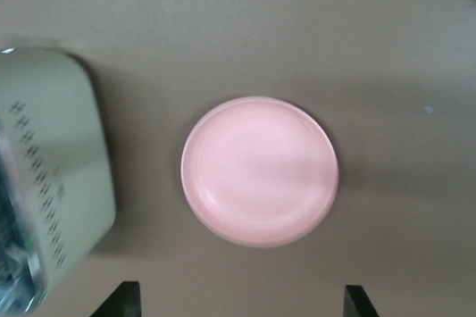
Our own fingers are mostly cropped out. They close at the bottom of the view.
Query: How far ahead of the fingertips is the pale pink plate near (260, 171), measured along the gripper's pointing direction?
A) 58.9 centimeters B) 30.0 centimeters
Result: B
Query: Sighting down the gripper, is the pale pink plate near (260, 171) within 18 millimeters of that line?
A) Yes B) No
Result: B
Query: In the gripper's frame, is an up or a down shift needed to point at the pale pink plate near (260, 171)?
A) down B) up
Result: B
